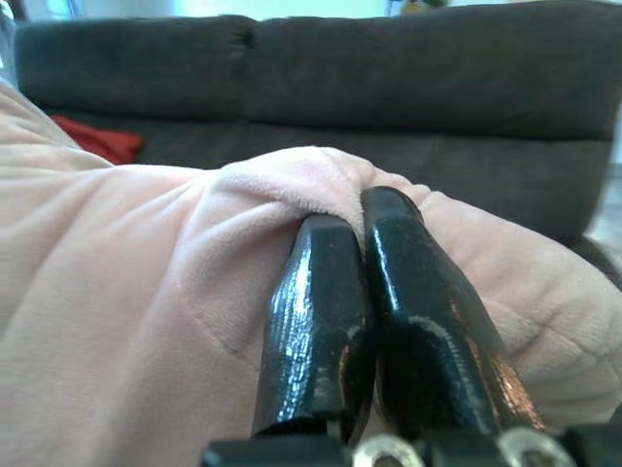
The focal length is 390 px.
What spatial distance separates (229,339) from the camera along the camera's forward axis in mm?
83

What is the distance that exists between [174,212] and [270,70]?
77.0 centimetres

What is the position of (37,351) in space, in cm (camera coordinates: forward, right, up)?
(9.5, -6.6, -3.1)

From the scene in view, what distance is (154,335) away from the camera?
0.285 feet

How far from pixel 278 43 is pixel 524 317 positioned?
82.6cm

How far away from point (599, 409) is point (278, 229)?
0.266ft

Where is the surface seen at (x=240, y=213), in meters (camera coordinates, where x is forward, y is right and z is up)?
(0.089, -0.016, 0.002)

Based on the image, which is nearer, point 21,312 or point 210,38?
point 21,312

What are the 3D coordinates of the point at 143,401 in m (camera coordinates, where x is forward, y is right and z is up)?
(0.083, -0.035, -0.038)

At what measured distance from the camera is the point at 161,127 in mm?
924

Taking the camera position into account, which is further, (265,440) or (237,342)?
(237,342)

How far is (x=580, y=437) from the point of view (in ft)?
0.168

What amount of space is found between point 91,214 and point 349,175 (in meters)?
0.082

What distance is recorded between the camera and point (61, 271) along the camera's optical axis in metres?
0.106

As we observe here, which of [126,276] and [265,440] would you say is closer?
[265,440]

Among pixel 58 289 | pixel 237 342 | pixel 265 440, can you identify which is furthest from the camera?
pixel 58 289

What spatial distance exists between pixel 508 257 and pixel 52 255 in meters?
0.120

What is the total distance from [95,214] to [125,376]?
57mm

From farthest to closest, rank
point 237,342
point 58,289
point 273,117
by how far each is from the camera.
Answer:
point 273,117 → point 58,289 → point 237,342

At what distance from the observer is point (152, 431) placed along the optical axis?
3.26 inches

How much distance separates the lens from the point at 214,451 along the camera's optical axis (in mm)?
52

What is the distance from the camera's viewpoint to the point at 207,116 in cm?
89.5

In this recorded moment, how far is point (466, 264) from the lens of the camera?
0.091 meters
